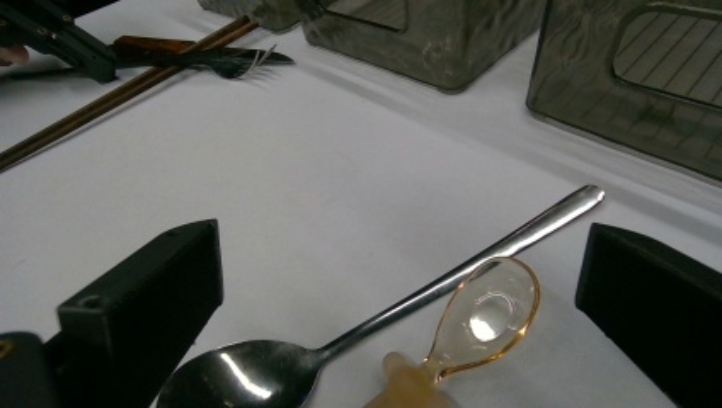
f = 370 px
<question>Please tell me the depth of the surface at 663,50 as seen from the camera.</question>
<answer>20.9 centimeters.</answer>
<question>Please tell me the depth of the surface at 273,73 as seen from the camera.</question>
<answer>27.5 centimeters.</answer>
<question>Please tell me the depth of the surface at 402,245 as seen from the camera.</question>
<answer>15.9 centimeters.</answer>
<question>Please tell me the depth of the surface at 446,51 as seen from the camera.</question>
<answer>20.6 centimeters.</answer>
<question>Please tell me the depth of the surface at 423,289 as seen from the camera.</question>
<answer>14.4 centimeters.</answer>
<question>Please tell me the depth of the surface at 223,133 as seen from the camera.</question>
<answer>23.7 centimeters.</answer>
